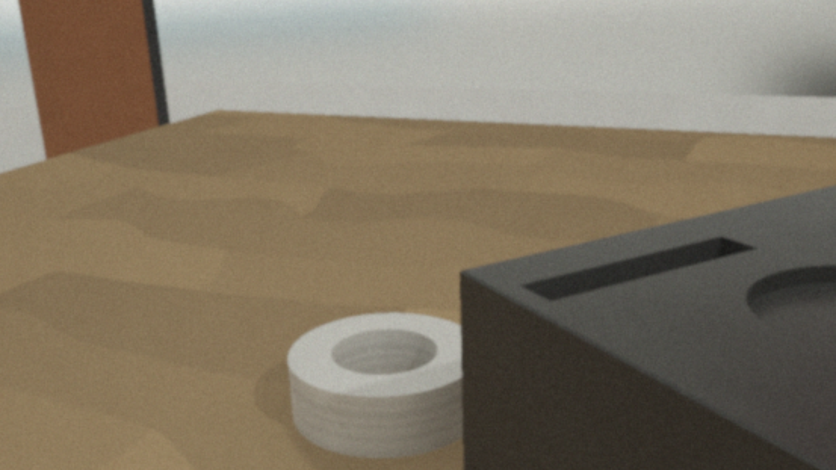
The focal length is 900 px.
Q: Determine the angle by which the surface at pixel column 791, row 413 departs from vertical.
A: 90°.
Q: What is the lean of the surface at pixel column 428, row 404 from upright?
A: 0°.
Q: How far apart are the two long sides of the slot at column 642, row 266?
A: 1.0 centimetres.
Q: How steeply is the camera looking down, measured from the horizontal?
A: 18°.
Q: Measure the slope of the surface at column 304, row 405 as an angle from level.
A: 90°.
